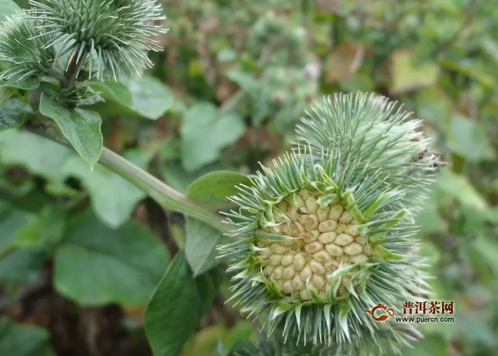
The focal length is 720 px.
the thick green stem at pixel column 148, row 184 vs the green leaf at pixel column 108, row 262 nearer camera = thick green stem
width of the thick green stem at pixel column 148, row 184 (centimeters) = 0.4
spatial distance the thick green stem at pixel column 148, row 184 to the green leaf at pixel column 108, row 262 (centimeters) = 7.3
